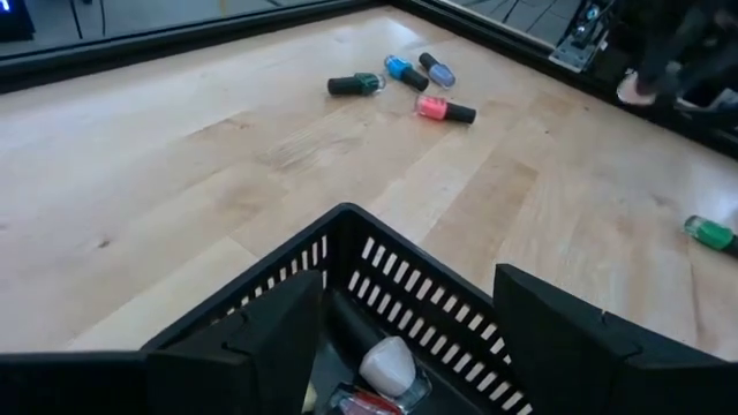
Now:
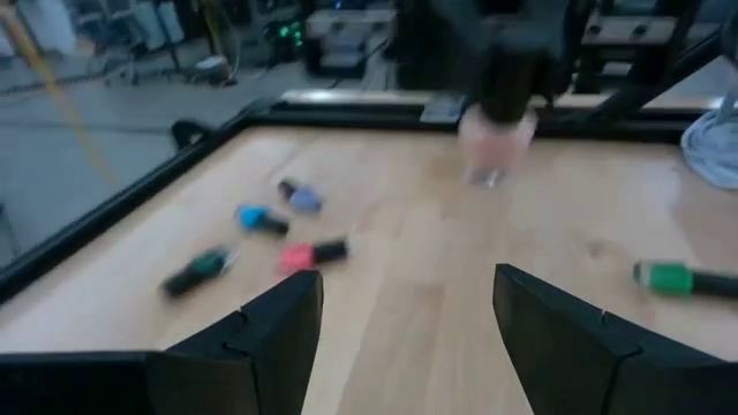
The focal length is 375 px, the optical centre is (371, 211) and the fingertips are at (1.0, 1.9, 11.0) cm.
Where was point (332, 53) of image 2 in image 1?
out of view
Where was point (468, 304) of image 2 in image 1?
[554, 190]
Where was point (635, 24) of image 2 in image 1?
out of view
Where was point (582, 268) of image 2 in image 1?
[648, 207]
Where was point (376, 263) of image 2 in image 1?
[490, 138]
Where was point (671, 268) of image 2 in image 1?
[718, 228]
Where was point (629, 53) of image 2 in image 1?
out of view
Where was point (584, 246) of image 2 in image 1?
[652, 195]
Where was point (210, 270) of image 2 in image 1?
[368, 88]
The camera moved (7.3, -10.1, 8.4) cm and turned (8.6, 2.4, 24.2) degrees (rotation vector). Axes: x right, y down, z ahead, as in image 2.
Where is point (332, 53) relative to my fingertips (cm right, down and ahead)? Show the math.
Same point in image 1: out of view, so can't triangulate
Depth ≈ 20.2 cm
Right of the camera = (x - centre x) * depth / focal length = (332 - 371) * 20.2 / 375 = -2.1 cm
Down from the camera = (y - centre y) * depth / focal length = (53 - 211) * 20.2 / 375 = -8.5 cm
Offset = (right, down, depth) - fingertips = (-2.1, -8.5, 20.2) - (1.0, 1.9, 11.0) = (-3.1, -10.4, 9.2) cm
Between the fingers? no
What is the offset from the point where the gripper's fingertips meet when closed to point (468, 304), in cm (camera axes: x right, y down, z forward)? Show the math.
Same point in image 1: (554, 190)
Lens distortion: small
Corrected for the turn = (554, 190) rotated by (-8.6, -2.4, -24.2) degrees = (521, 177)
Shift in y = 177 - 304 = -127 px
Pixels from centre = 177 - 211 = -34 px
Depth = (focal length * move down - pixels from centre * move ahead) / shift = (375 * (-10.1) - (-34) * 8.4) / (-127) = (-3787.5 - (-285.6)) / (-127) = -3501.9 / (-127) = 27.6 cm
Right of the camera = (x - centre x) * depth / focal length = (468 - 371) * 27.6 / 375 = 7.1 cm
Down from the camera = (y - centre y) * depth / focal length = (304 - 211) * 27.6 / 375 = 6.8 cm
Offset = (right, down, depth) - fingertips = (7.1, 6.8, 27.6) - (1.0, 1.9, 11.0) = (6.1, 4.9, 16.6) cm
Between the fingers? no
